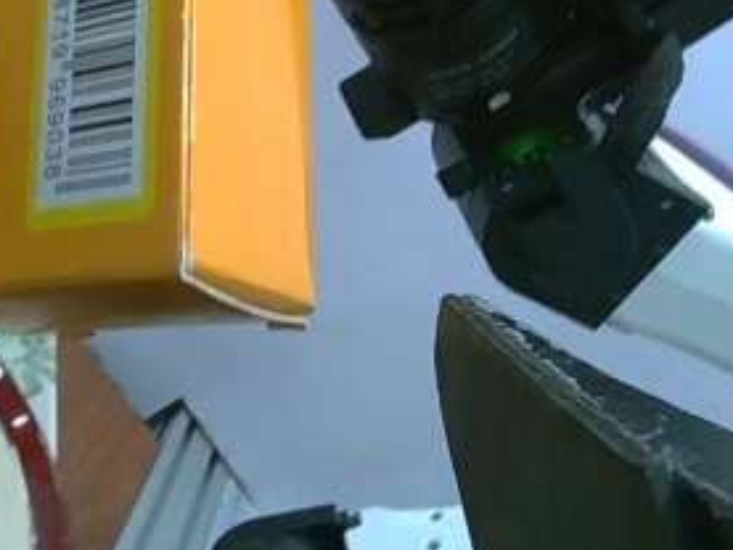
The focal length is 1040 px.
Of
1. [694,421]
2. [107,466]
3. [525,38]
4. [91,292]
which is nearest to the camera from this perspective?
[694,421]

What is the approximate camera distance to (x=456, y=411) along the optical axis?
14.6cm

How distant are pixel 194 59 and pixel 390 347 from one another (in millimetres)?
657

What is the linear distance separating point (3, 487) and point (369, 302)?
329 mm

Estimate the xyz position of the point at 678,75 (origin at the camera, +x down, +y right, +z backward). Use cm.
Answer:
(-6.0, 9.1, -31.7)

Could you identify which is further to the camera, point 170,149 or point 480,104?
point 480,104

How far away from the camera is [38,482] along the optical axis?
1.734 feet

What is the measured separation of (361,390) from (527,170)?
479mm

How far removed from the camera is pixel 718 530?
80mm

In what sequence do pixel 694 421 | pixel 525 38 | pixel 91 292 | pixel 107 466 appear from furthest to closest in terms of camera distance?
pixel 107 466
pixel 525 38
pixel 91 292
pixel 694 421

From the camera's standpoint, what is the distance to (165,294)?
13.0 cm

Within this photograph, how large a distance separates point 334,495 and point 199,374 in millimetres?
138

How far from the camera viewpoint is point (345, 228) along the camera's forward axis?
0.754 metres

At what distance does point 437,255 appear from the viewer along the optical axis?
75.8 cm

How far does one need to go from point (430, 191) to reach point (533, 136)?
41.6 centimetres

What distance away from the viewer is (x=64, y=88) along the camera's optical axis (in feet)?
0.429

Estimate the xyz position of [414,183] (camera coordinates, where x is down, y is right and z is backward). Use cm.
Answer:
(-6.5, 3.2, -74.3)

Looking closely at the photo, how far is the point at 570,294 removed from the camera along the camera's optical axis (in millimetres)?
352

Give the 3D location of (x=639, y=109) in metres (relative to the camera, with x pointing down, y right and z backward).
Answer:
(-0.050, 0.080, -0.322)

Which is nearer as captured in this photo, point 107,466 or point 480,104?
point 480,104

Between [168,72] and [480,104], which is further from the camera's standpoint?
[480,104]

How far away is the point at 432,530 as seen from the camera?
0.489 meters

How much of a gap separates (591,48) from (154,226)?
228 mm
